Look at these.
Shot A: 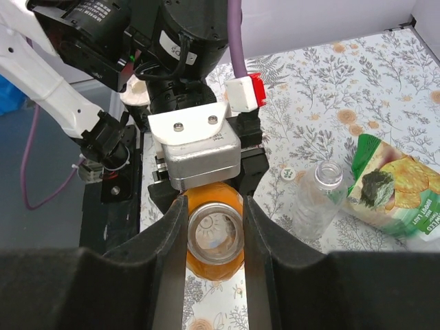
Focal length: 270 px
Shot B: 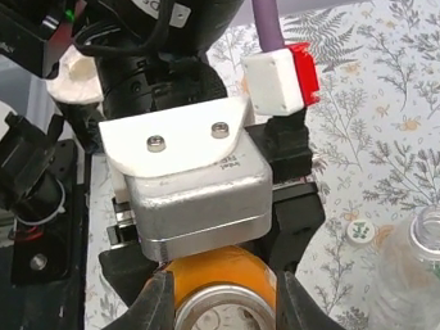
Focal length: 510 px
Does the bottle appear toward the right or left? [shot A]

Right

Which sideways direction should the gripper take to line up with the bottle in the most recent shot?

Right

